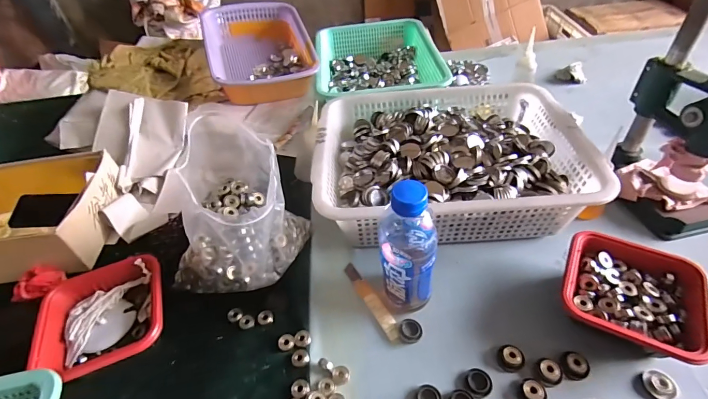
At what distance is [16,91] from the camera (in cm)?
198.8

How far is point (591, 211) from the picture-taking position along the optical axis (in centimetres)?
60.5

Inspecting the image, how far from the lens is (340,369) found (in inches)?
18.36

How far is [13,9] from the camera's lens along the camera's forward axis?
6.652ft

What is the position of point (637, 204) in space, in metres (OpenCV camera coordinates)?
(0.469, 0.009, 0.601)

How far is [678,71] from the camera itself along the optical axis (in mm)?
552

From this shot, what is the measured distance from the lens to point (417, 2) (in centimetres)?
198.9

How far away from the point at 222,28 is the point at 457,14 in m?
1.44

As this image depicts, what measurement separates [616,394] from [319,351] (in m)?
0.36

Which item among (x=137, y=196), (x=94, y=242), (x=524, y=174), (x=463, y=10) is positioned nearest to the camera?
(x=524, y=174)

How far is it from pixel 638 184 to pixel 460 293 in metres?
0.38

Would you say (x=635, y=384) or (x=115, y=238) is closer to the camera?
(x=635, y=384)

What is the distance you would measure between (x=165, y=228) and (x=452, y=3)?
6.150ft

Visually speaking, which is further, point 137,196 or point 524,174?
point 137,196

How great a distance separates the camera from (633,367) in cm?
44.6

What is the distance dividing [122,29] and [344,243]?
2.21 metres

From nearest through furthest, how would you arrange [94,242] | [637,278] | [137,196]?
[637,278], [94,242], [137,196]

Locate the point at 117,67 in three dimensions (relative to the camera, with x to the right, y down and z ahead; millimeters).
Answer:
(-600, -335, 923)

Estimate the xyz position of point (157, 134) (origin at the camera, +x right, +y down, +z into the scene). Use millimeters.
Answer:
(-431, -142, 797)

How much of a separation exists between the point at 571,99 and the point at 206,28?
927mm

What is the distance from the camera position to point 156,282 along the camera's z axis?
512 mm

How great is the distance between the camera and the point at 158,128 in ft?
2.63
